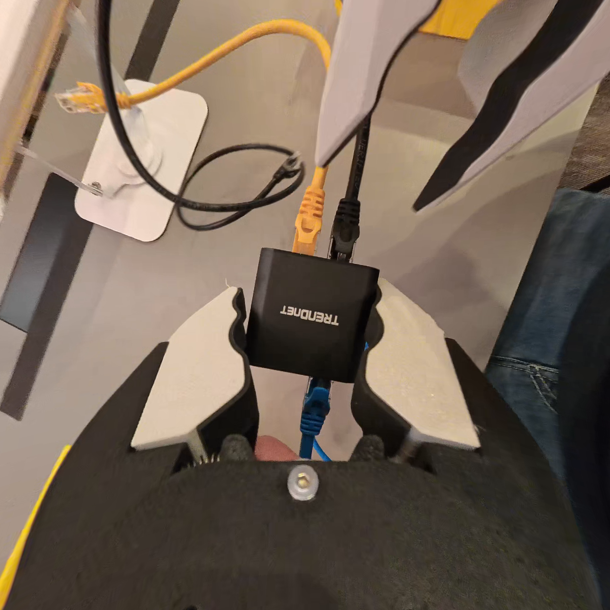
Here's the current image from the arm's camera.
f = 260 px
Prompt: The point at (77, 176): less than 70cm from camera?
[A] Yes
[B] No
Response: [A]

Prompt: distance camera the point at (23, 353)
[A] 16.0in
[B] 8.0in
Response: [A]

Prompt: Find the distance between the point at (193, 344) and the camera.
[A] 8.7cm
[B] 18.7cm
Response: [A]

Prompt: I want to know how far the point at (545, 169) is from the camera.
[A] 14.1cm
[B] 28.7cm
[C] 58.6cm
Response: [B]

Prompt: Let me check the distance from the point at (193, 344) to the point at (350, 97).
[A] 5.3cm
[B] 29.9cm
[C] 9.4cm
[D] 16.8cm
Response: [C]

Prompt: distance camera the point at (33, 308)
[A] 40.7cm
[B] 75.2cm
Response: [A]

